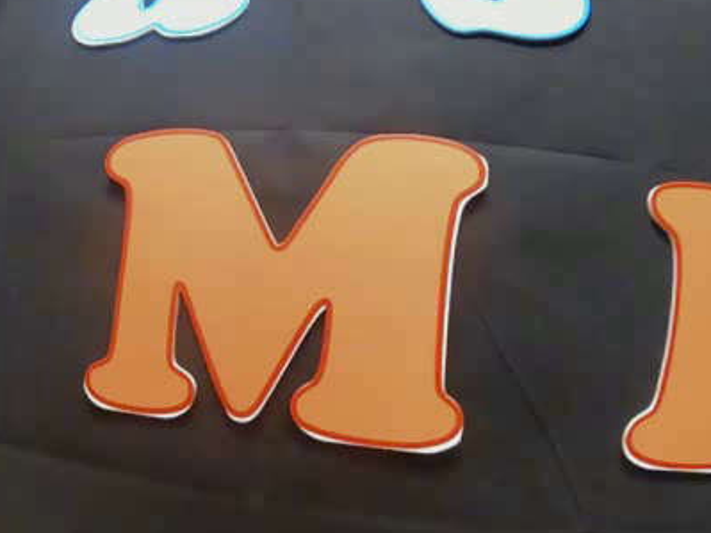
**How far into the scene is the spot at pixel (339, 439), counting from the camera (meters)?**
around 0.403 metres

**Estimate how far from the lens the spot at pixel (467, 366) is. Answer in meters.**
around 0.407 metres

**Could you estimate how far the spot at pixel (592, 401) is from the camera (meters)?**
around 0.398 metres

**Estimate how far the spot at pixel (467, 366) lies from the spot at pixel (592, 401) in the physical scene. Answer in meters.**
around 0.114 metres

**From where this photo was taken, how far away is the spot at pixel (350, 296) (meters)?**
around 0.418 metres

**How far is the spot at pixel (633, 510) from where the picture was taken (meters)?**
around 0.380 metres

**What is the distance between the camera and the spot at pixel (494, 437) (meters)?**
around 0.398 metres

